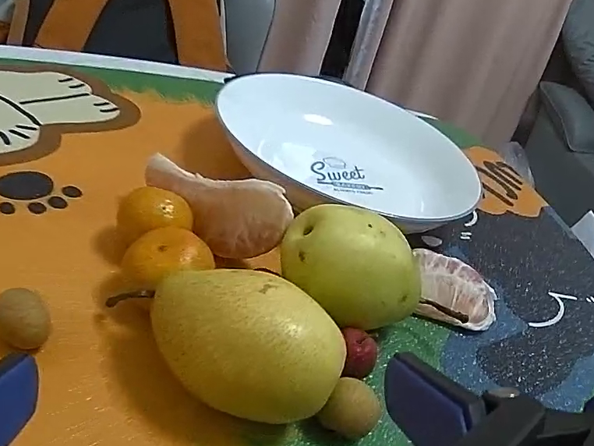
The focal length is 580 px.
- Given a maximum jaw aperture of 5 centimetres, is the large yellow pear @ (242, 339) narrow enough to be grasped between the jaws? Answer yes or no.
= No
- in the photo, does the large yellow pear have to go down or up to get to the peeled pomelo segment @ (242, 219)?
= up
- Hey, the place where the peeled pomelo segment @ (242, 219) is: how would the white plate @ (319, 138) have to move to get there, in the camera's left/right, up/down and forward/back? In cm, please.
= left by 7.3 / down by 6.7 / back by 16.7
- If a person carried the large yellow pear to the white plate @ (319, 138), would they be moving it farther from the camera or closer to the camera?
= farther
